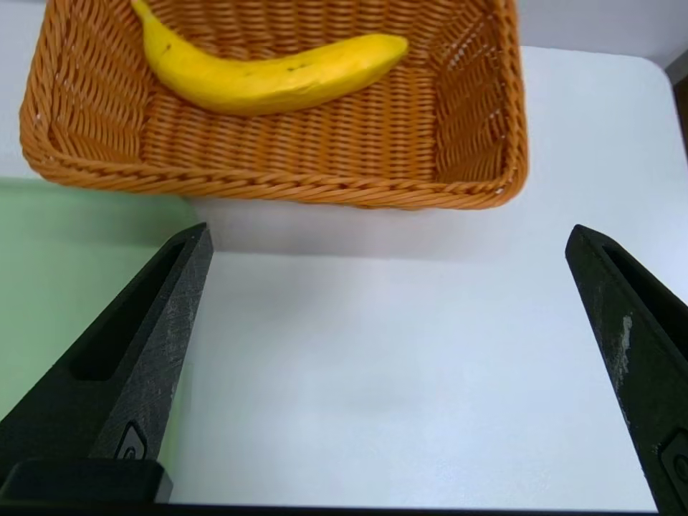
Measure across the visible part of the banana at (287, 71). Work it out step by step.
Physical size ≈ 16.7 cm
Edges: (145, 51), (372, 83)
Size in pixels = √((372 − 145)² + (83 − 51)²) = 229 px
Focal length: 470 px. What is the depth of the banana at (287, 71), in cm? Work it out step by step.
Depth = focal length × physical size / size in pixels = 470 × 16.7 / 229 = 34.3 cm
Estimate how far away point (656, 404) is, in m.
0.081
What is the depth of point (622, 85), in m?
0.425
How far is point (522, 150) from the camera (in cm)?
28.6
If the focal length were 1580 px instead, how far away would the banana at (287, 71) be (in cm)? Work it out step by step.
Depth = focal length × physical size / size in pixels = 1580 × 16.7 / 229 = 115.2 cm
